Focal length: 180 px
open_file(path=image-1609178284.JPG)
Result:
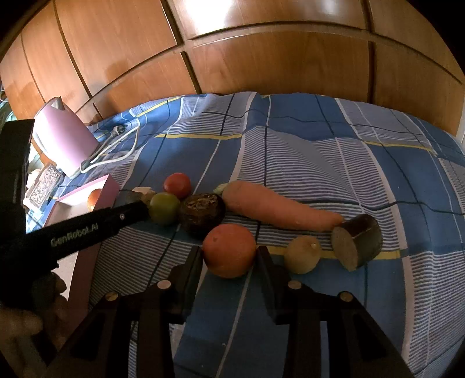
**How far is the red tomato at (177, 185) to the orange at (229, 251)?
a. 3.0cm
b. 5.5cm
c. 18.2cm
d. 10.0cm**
d.

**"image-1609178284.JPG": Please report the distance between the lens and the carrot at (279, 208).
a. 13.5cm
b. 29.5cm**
a.

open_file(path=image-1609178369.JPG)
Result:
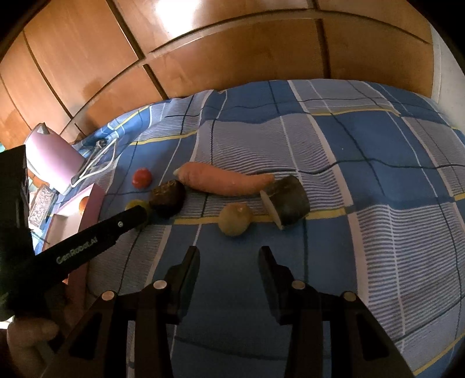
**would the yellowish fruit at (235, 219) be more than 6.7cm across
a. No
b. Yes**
a.

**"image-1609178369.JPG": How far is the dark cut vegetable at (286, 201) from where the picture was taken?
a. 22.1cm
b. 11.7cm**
b.

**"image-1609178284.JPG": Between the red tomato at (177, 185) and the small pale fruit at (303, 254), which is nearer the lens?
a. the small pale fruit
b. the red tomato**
a.

